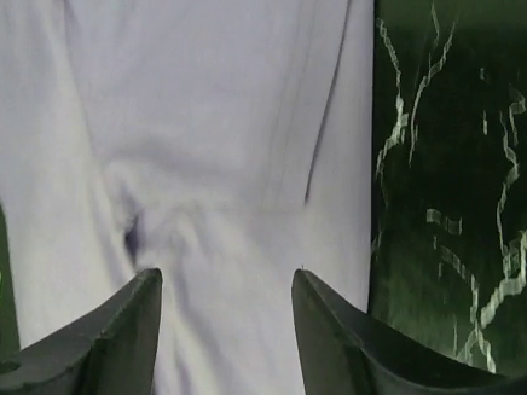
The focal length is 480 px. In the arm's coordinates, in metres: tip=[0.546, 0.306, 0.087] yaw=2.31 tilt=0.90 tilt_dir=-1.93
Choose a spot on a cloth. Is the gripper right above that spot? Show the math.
Cloth: at (175, 68)
Going straight down, the gripper lands at: (299, 250)
Error right in the picture ≈ -0.059 m
Error up in the picture ≈ 0.082 m
Picture right, in the arm's axes = (cos(yaw), sin(yaw)) = (cos(2.31), sin(2.31)) = (-0.674, 0.739)
Picture up, in the arm's axes = (-sin(yaw), cos(yaw)) = (-0.739, -0.674)
Move = error right · picture right + error up · picture up = -0.059 · (-0.674, 0.739) + 0.082 · (-0.739, -0.674) = (-0.021, -0.099) m
Target = tip + move = (0.546, 0.306) + (-0.021, -0.099) = (0.525, 0.207) m
Distance to move = √((-0.021)² + (-0.099)²) = 0.101 m
Lined up (within 0.02 m)? 0.101 ≥ 0.02, so no
